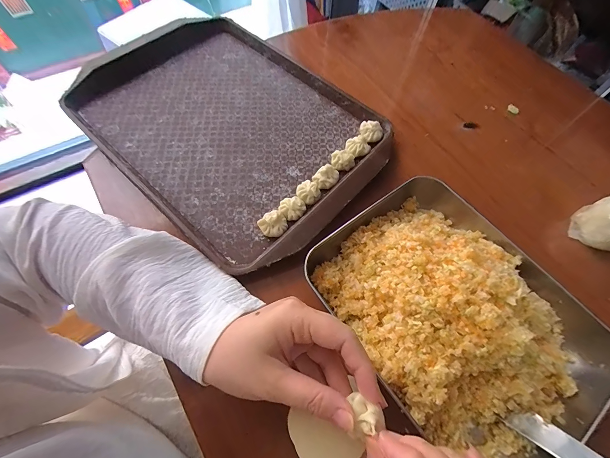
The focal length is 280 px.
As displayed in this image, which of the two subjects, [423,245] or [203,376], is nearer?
[203,376]

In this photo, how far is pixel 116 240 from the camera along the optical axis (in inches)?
10.26

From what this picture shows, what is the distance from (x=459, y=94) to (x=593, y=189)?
229 mm

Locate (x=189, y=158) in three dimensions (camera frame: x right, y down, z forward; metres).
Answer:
(-0.154, -0.094, 0.374)

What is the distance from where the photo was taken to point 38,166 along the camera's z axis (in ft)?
4.047

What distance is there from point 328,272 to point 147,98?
1.236 ft

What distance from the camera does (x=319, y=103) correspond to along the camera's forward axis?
434 millimetres

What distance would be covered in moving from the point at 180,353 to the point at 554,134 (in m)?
0.575

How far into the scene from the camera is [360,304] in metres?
0.275

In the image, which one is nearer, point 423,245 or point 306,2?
point 423,245

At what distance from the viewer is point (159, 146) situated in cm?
38.3

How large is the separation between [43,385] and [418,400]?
0.340 m

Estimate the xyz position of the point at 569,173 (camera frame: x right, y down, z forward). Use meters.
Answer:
(0.377, -0.079, 0.401)

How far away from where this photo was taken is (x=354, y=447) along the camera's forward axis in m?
0.215

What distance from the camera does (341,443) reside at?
0.217 m

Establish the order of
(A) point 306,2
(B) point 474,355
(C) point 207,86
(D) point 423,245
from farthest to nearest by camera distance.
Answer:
(A) point 306,2 → (C) point 207,86 → (D) point 423,245 → (B) point 474,355

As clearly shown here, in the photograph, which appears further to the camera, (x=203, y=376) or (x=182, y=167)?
(x=182, y=167)

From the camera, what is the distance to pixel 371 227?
1.029ft

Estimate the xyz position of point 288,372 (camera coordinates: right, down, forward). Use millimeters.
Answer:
(-11, 98, 193)

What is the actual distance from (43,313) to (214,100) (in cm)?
33.5

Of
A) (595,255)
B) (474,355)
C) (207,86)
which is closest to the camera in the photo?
(474,355)

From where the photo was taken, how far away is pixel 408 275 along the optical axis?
256 millimetres

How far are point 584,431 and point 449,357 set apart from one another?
0.115m
